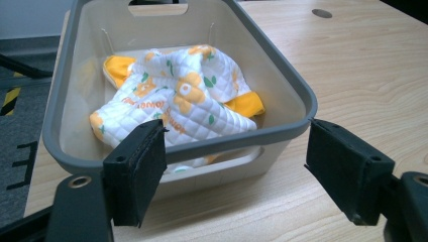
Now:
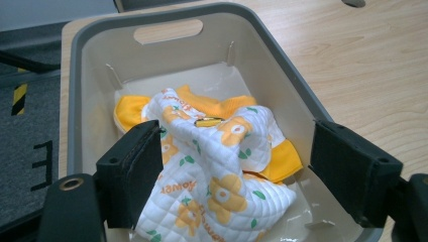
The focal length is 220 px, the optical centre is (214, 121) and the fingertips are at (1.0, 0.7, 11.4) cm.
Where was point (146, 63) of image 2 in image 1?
[137, 35]
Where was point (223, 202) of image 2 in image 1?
[185, 94]
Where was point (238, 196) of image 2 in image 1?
[198, 89]
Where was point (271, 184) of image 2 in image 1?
[234, 111]
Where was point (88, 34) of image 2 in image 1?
out of view
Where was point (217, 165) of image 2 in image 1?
[183, 68]
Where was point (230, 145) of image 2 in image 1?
[194, 54]
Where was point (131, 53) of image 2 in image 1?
[124, 23]
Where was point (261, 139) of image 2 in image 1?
[224, 68]
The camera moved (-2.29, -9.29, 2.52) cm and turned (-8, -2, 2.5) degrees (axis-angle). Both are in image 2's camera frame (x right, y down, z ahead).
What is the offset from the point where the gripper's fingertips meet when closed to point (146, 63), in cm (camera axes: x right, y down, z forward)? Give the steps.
In image 1: (137, 35)
Lens distortion: small
Without the rotation = (137, 35) rotated by (8, 2, -2.5) degrees = (136, 2)
Disparity in y = 2 - 63 = -61 px
Pixels from centre = 2 - 121 = -119 px
Depth = (focal length × move down - pixels from centre × move ahead) / disparity = (220 × (-9.29) - (-119) × 2.52) / (-61) = (-2043.8 - (-299.88)) / (-61) = -1743.92 / (-61) = 28.6 cm
Right of the camera = (x - centre x) × depth / focal length = (146 - 214) × 28.6 / 220 = -8.8 cm
Down from the camera = (y - centre y) × depth / focal length = (63 - 121) × 28.6 / 220 = -7.5 cm
Offset = (right, down, depth) - fingertips = (-8.8, -7.5, 28.6) - (1.0, 0.7, 11.4) = (-9.8, -8.2, 17.2) cm
Between the fingers? no
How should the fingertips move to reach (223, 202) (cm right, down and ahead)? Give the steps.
In image 1: (185, 94)
Lens distortion: small
Without the rotation = (185, 94) rotated by (8, 2, -2.5) degrees = (190, 63)
Disparity in y = 63 - 202 = -139 px
Pixels from centre = 63 - 121 = -58 px
Depth = (focal length × move down - pixels from centre × move ahead) / disparity = (220 × (-9.29) - (-58) × 2.52) / (-139) = (-2043.8 - (-146.16)) / (-139) = -1897.64 / (-139) = 13.7 cm
Right of the camera = (x - centre x) × depth / focal length = (223 - 214) × 13.7 / 220 = 0.6 cm
Down from the camera = (y - centre y) × depth / focal length = (202 - 121) × 13.7 / 220 = 5.0 cm
Offset = (right, down, depth) - fingertips = (0.6, 5.0, 13.7) - (1.0, 0.7, 11.4) = (-0.4, 4.3, 2.3) cm
Between the fingers? no
